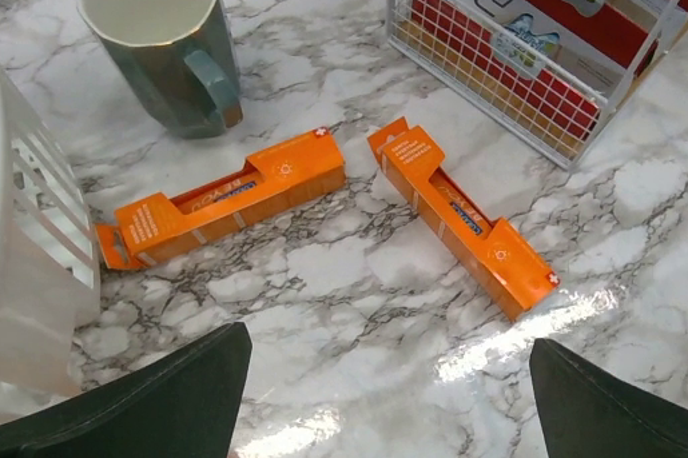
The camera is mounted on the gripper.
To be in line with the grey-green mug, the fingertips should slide six inches to the left.
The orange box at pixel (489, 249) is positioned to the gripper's right.
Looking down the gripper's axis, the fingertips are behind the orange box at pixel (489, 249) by seven inches.
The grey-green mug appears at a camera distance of thirteen inches.
